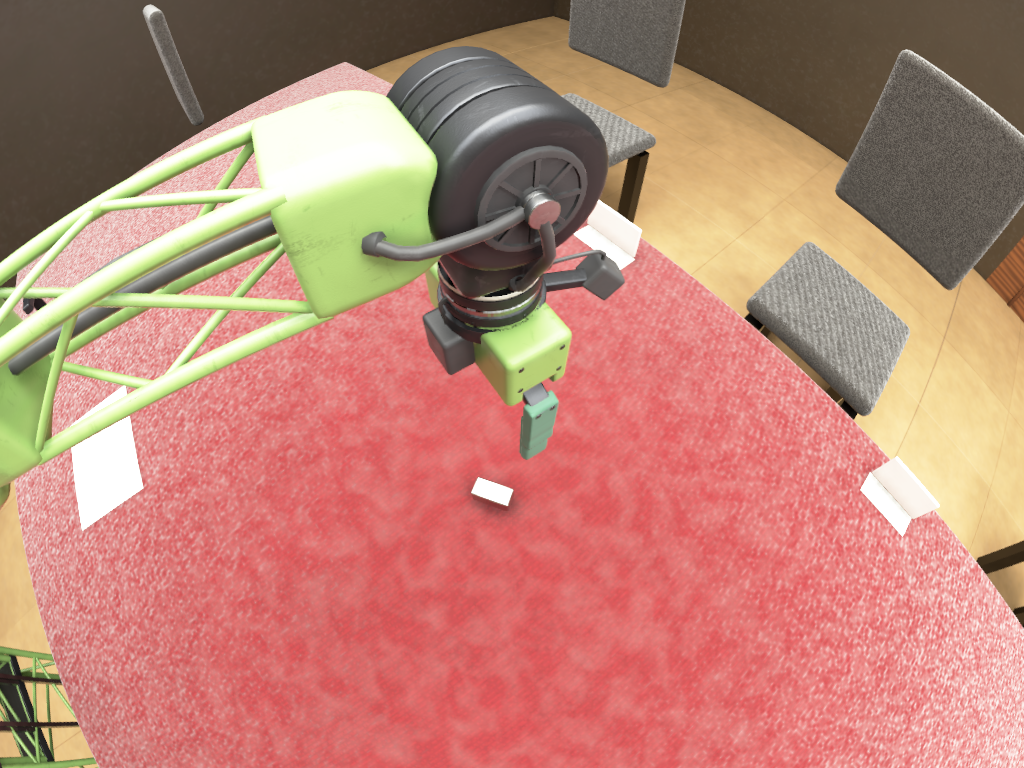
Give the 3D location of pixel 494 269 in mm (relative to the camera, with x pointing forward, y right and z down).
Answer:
(218, -8, -53)

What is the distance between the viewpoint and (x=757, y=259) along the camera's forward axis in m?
2.02

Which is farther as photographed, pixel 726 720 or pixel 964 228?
pixel 964 228

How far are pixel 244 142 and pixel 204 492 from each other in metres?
0.77

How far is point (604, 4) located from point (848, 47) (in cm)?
212.1

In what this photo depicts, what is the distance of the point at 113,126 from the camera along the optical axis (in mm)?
2015

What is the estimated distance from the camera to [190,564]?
26.01 inches

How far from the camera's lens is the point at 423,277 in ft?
3.15

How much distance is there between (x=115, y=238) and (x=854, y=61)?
13.037ft

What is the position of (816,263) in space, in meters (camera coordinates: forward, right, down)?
(1.329, 1.010, -0.399)

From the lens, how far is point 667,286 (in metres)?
0.95

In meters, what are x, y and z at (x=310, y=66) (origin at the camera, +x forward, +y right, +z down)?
(2.760, -1.482, -2.335)

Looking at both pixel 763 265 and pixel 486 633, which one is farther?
pixel 763 265

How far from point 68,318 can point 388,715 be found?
2.209ft

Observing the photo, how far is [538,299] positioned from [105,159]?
3590 mm

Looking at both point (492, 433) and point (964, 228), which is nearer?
point (492, 433)

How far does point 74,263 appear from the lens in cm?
106.4

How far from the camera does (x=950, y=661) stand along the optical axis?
0.53 meters

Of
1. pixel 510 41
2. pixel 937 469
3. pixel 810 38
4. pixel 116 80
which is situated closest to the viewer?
pixel 937 469

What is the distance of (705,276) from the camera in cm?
195.8

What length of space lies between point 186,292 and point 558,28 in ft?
13.61

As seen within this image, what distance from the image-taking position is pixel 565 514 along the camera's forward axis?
2.363ft

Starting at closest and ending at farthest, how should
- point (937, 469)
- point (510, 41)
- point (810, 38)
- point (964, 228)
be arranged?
point (964, 228), point (937, 469), point (810, 38), point (510, 41)
